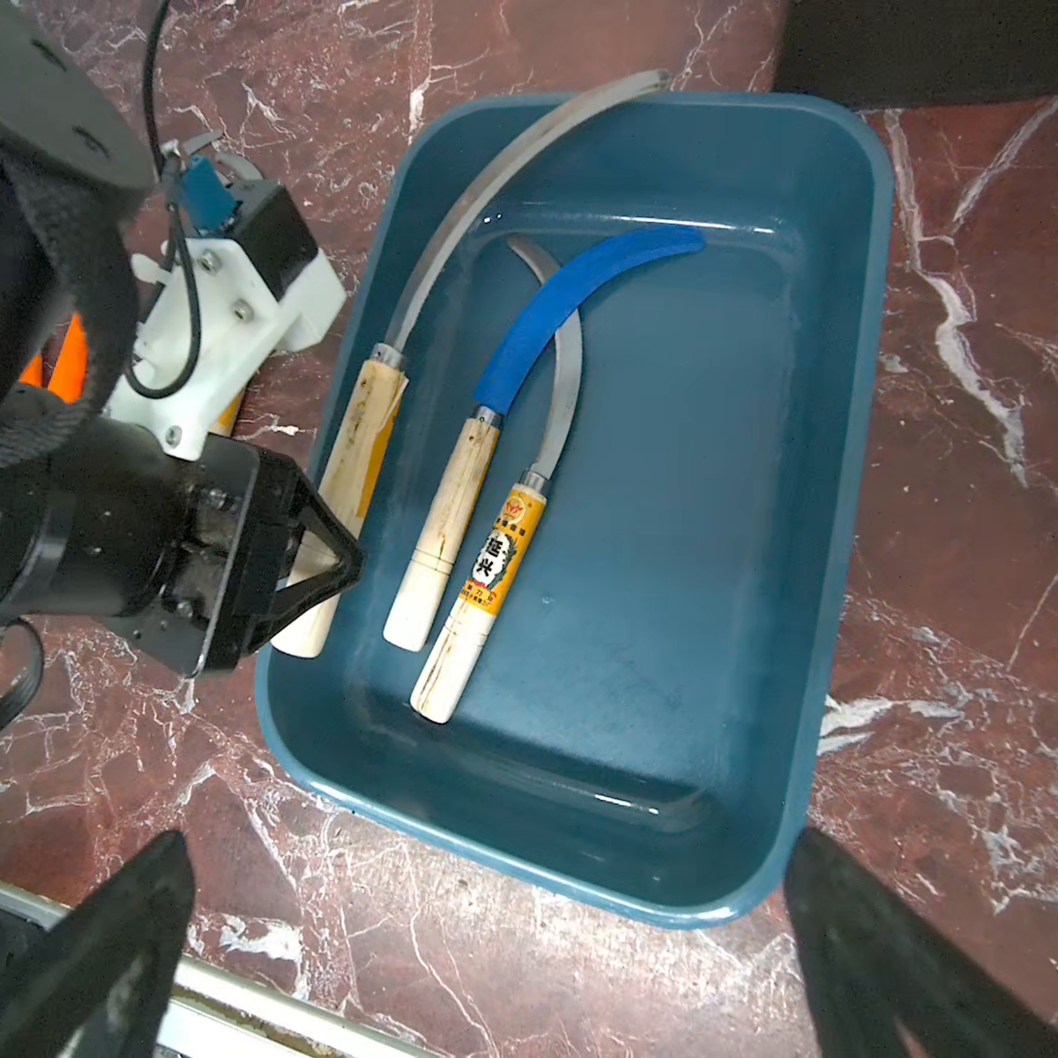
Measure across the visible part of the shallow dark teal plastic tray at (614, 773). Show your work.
Actual size ~ 35.5 cm
Edges: (483, 863), (793, 97)
Apparent size = sqrt((793 - 483)**2 + (863 - 97)**2) = 826 px
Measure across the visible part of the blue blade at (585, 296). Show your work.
Actual size ~ 14.9 cm
Edges: (476, 389), (670, 225)
Apparent size = sqrt((670 - 476)**2 + (389 - 225)**2) = 254 px
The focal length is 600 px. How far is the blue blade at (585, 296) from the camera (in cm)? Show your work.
Distance = focal length * actual size / apparent size = 600 * 14.9 / 254 = 35.2 cm
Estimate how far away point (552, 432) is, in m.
0.339
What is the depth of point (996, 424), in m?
0.301
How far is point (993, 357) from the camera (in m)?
0.308
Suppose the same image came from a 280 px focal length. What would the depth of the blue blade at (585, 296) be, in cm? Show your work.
Distance = focal length * actual size / apparent size = 280 * 14.9 / 254 = 16.4 cm
